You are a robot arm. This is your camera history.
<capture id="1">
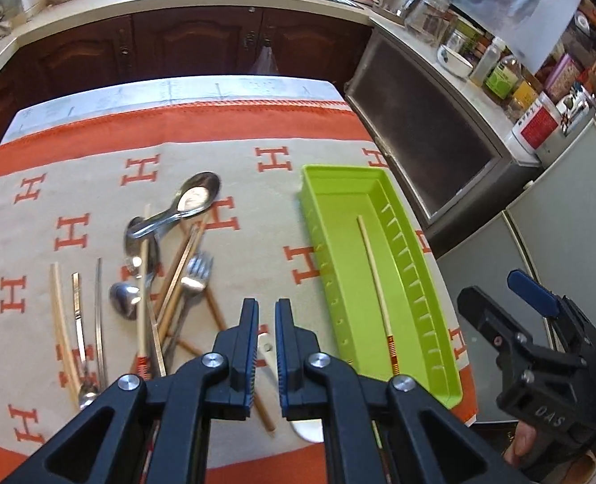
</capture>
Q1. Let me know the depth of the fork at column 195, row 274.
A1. Roughly 265 millimetres

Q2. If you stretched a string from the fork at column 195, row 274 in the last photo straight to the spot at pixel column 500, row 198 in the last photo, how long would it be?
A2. Roughly 748 millimetres

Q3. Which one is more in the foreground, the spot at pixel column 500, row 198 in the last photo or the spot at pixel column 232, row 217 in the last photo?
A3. The spot at pixel column 232, row 217 in the last photo

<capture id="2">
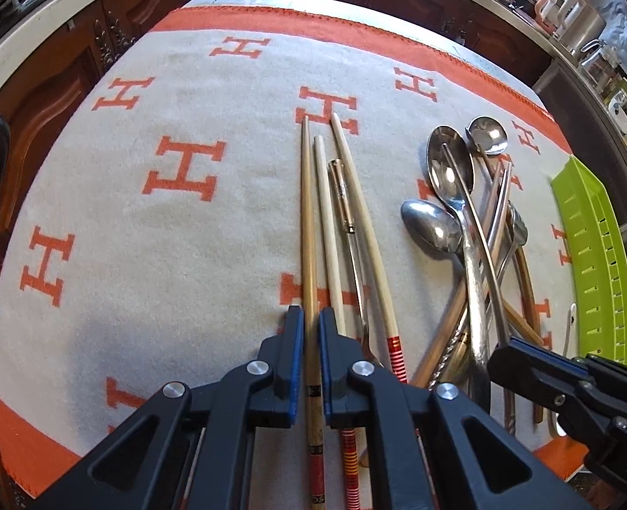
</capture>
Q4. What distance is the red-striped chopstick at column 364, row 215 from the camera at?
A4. Roughly 160 millimetres

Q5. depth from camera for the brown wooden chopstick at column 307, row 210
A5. Roughly 156 millimetres

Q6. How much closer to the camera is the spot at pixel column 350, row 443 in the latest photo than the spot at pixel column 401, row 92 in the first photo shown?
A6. 630 millimetres

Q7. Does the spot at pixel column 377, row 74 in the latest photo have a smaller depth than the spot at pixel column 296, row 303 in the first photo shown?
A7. Yes

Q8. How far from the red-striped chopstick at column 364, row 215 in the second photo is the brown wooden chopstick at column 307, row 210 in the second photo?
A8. Roughly 34 millimetres

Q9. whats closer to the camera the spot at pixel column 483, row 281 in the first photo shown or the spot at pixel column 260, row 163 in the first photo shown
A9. The spot at pixel column 260, row 163 in the first photo shown

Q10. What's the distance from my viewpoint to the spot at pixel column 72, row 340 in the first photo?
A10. Roughly 194 millimetres

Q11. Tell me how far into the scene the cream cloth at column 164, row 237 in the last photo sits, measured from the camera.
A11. Roughly 137 millimetres

